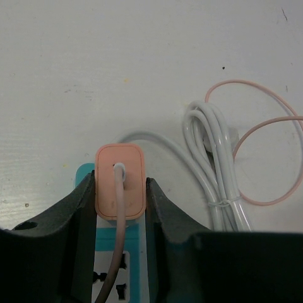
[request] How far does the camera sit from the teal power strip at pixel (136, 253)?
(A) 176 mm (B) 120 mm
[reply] (A) 176 mm
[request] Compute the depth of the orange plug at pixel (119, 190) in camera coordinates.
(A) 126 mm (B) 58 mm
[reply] (A) 126 mm
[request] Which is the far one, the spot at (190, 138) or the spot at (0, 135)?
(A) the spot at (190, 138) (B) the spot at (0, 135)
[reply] (A) the spot at (190, 138)
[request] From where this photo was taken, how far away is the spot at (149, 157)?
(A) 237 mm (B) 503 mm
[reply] (A) 237 mm
